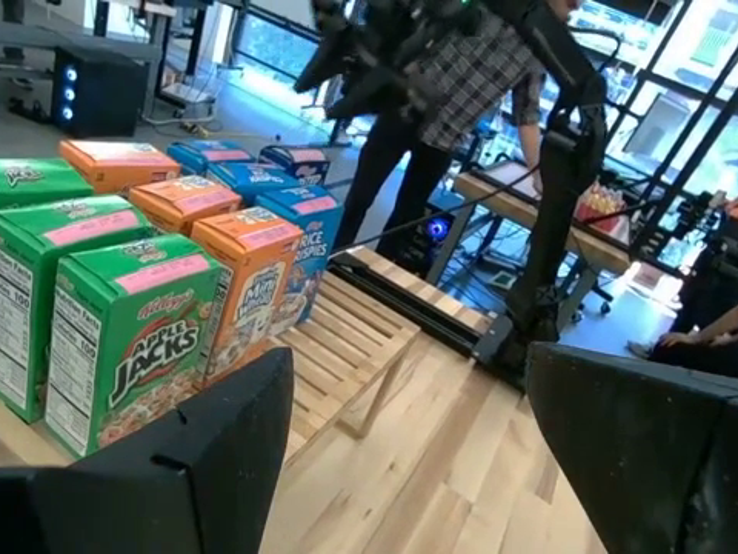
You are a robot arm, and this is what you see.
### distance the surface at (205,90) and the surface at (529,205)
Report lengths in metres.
It comes to 2.711 metres.

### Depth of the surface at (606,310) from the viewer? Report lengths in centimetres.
Roughly 333.0 centimetres.

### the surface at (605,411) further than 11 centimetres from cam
No.

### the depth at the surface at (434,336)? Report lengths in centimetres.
Depth: 88.9 centimetres.

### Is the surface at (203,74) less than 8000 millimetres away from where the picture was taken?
Yes.

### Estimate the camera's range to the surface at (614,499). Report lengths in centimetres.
About 7.7 centimetres.

